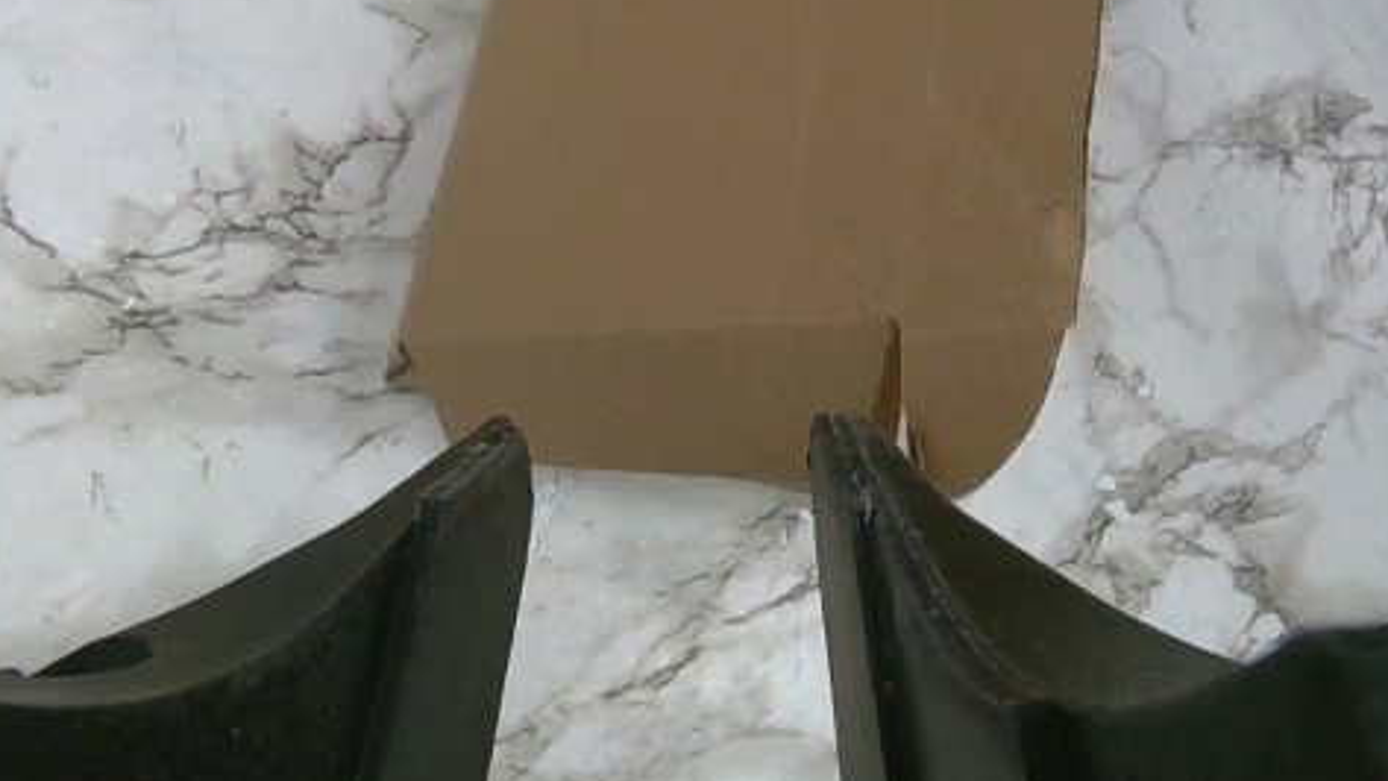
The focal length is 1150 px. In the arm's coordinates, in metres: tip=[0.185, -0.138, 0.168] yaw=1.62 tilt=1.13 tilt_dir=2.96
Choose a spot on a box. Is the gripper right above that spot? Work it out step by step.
Box: at (764, 180)
Going straight down, the gripper lands at: (419, 487)
Offset right in the image: about 0.030 m
Offset up in the image: about 0.048 m
Image right, in the arm's axes = (cos(yaw), sin(yaw)) = (cos(1.62), sin(1.62)) = (-0.049, 0.999)
Image up, in the arm's axes = (-sin(yaw), cos(yaw)) = (-0.999, -0.049)
Move = offset right * image right + offset up * image up = 0.030 * (-0.049, 0.999) + 0.048 * (-0.999, -0.049) = (-0.049, 0.028) m
Goal = tip + move = (0.185, -0.138) + (-0.049, 0.028) = (0.136, -0.110) m
Length of the move = sqrt((-0.049)^2 + 0.028^2) = 0.056 m
Lined up (within 0.02 m)? 0.056 >= 0.02, so no
